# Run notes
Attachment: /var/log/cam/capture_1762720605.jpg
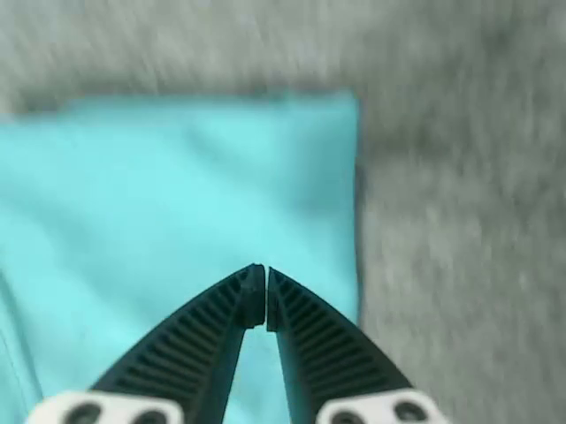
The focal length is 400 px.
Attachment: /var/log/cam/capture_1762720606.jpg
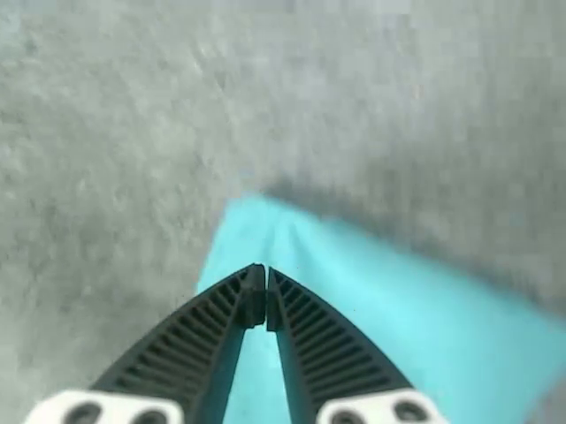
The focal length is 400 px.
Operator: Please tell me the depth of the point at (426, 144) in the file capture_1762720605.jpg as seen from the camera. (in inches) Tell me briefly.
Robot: Estimated at 6.6 inches.
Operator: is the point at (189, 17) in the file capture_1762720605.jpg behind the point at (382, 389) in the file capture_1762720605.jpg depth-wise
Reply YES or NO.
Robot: YES
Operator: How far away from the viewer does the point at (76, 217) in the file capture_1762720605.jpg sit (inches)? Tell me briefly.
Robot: 7.4 inches or so.
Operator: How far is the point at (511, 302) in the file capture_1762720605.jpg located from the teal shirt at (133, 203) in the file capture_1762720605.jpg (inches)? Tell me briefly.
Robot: Somewhere around 6.9 inches.
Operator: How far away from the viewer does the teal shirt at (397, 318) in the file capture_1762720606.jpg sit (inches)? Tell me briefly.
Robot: Roughly 7.7 inches.
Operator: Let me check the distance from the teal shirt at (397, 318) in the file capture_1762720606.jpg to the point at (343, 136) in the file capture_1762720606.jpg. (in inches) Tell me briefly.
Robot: Straight line: 3.7 inches.
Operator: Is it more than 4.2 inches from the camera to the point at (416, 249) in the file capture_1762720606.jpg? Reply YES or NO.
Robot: YES
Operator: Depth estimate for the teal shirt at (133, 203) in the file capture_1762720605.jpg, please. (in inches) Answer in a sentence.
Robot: I'd say 7.3 inches.
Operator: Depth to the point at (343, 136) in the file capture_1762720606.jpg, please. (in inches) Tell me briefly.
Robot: Depth: 7.7 inches.
